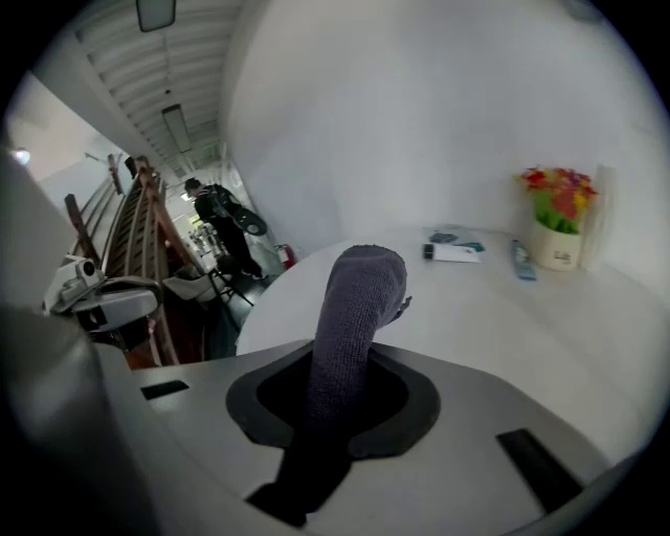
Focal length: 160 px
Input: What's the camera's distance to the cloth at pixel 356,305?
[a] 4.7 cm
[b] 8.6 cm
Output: b
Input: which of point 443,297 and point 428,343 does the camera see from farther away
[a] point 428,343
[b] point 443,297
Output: b
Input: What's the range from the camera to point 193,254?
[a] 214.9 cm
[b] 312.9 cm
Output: a
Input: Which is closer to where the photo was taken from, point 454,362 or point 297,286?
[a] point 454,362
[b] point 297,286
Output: a
